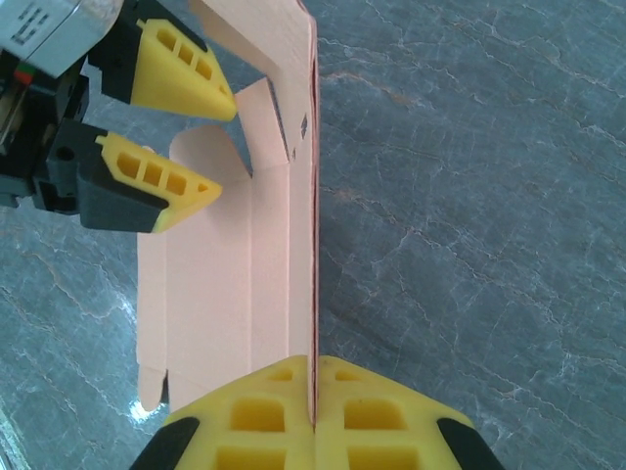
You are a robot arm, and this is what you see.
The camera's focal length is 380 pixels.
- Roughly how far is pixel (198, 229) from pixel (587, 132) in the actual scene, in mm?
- Approx. 315 millimeters
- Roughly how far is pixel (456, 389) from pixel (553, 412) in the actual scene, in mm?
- Approx. 68 millimeters
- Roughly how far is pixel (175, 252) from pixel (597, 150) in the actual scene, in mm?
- Approx. 338 millimeters
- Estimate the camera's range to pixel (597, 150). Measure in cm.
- Approx. 30.5 centimeters
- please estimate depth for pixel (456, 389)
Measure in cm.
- Approx. 28.4 centimeters
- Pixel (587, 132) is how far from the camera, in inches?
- Approx. 12.2 inches
